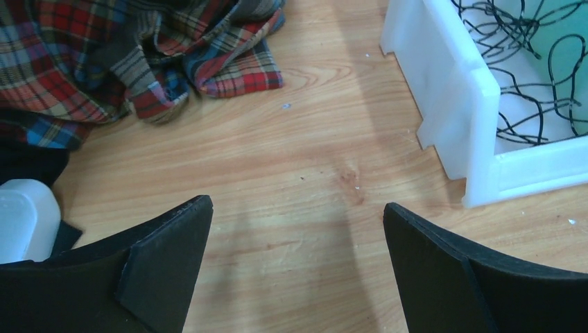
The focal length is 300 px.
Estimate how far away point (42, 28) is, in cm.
19.0
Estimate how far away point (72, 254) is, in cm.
7.6
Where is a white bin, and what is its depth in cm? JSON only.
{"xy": [509, 173], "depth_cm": 15.8}
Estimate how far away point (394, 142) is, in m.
0.215
